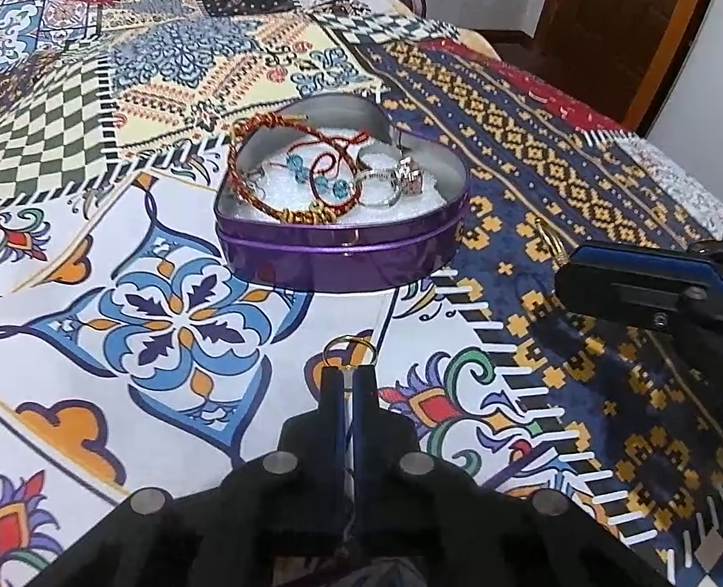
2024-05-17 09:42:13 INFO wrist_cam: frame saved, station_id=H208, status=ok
**The point at (521, 165) is less than 52 cm from camera, true? Return JSON.**
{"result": true}

**Which is further into the scene, the point at (415, 84) or the patchwork bedspread at (86, 269)? Return JSON.**
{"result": "point at (415, 84)"}

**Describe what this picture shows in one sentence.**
A dark gripper holds a thin gold-coloured ring in front of an open purple tin of jewellery on a colourful patchwork-print cloth, with a second dark gripper at the right.

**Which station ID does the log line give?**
The station ID is H208.

**whether the point at (150, 421) is farther from the viewer than the point at (363, 191)
Return JSON.**
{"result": false}

**What's the length of the vector from the patchwork bedspread at (86, 269) to the point at (363, 191) (centimetres)? Roughly is fine. Return JSON.**
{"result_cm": 12}

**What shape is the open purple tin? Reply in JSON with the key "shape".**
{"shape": "heart"}

